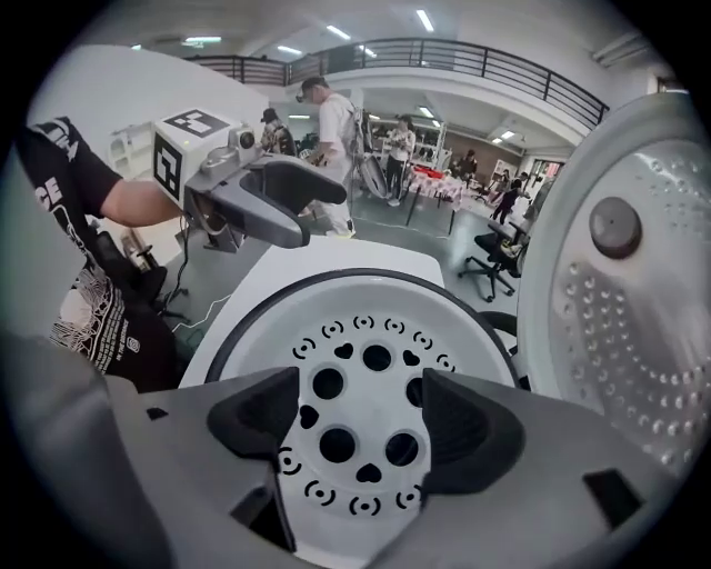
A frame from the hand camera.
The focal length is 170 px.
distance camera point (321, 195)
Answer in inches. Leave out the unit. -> 8.2
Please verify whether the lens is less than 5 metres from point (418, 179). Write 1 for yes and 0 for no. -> 1
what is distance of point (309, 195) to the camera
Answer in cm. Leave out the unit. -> 21.0
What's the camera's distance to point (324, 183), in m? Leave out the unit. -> 0.198
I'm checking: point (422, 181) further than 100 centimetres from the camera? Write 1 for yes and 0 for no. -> 1
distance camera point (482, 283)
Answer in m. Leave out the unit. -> 1.818
